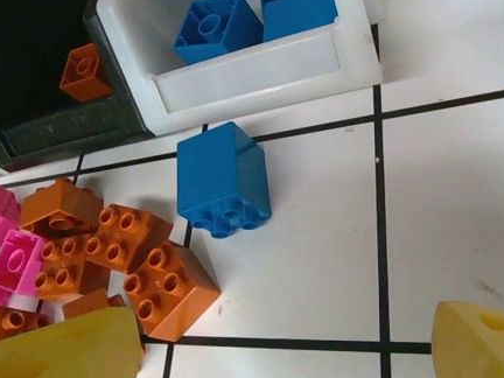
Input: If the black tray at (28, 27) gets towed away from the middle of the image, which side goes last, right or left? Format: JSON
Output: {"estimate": "right"}
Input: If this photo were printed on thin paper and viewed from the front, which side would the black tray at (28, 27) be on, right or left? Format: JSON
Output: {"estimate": "left"}
